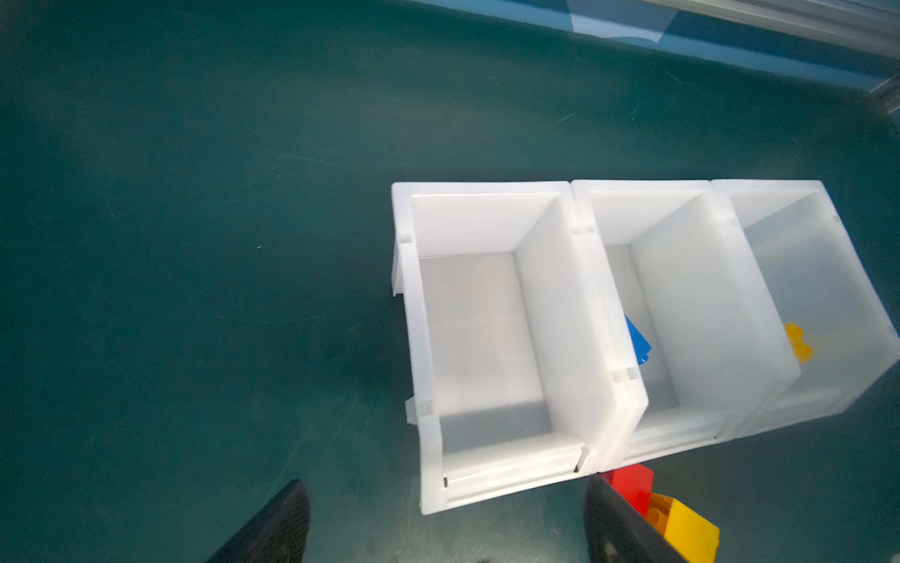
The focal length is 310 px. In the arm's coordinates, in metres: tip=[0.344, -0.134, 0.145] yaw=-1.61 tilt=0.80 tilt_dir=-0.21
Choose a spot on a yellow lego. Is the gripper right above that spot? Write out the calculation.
Yellow lego: at (682, 526)
Where the gripper would land: (416, 457)
Error right in the picture ≈ 0.185 m
Error up in the picture ≈ -0.049 m
Picture right, in the arm's axes = (cos(yaw), sin(yaw)) = (cos(-1.61), sin(-1.61)) = (-0.039, -0.999)
Picture up, in the arm's axes = (-sin(yaw), cos(yaw)) = (0.999, -0.039)
Move = error right × picture right + error up × picture up = 0.185 × (-0.039, -0.999) + (-0.049) × (0.999, -0.039) = (-0.056, -0.183) m
Goal = tip + move = (0.344, -0.134) + (-0.056, -0.183) = (0.288, -0.317) m
Distance to move = √((-0.056)² + (-0.183)²) = 0.191 m
Lined up (within 0.02 m)? 0.191 ≥ 0.02, so no
